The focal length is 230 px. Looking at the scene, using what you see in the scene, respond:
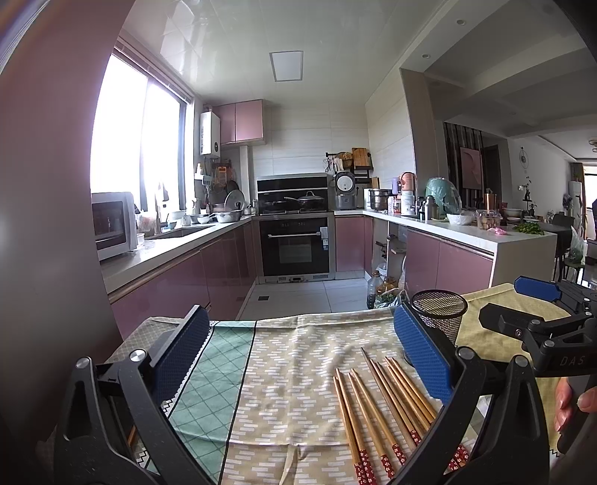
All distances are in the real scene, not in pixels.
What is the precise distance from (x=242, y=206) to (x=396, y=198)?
1.585 meters

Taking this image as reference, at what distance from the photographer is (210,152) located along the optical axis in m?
2.310

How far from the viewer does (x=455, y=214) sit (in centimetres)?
115.2

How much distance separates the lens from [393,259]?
1815mm

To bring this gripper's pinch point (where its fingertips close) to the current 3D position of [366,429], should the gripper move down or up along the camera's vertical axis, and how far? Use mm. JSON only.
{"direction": "down", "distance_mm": 172}

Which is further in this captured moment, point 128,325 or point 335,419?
point 128,325

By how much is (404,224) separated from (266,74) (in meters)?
1.962

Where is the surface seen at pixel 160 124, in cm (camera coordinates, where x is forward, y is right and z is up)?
(164.6, -131.0, 109.5)

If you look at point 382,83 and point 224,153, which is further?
point 224,153

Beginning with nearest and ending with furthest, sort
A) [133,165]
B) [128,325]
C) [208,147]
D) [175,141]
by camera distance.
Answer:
[128,325] < [133,165] < [175,141] < [208,147]

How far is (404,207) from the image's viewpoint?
1833 mm

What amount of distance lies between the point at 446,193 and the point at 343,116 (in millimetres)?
1915

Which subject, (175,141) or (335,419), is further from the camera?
(175,141)

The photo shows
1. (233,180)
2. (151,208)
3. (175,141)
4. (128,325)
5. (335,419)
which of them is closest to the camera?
(335,419)

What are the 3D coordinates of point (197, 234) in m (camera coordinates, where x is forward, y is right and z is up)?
(1.261, -0.607, 0.043)

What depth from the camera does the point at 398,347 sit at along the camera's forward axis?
0.326 m

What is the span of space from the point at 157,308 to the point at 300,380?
2.097 ft

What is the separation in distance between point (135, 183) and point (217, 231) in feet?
2.685

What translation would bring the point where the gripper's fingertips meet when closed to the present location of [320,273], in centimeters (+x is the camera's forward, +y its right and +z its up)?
(247.1, 21.9, -33.1)

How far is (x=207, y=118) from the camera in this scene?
2.201 meters

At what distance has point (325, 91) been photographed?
2375 millimetres

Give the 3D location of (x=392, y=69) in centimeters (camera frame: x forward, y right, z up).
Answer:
(169.0, 91.5, 172.7)

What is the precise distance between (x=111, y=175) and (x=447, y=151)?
13.576 ft

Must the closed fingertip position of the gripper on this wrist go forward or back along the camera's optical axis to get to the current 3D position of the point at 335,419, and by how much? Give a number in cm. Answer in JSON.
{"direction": "forward", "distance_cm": 7.3}

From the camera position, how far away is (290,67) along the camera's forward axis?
1767 mm

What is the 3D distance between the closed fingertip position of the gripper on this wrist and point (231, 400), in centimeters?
21.8

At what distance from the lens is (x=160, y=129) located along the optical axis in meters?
1.671
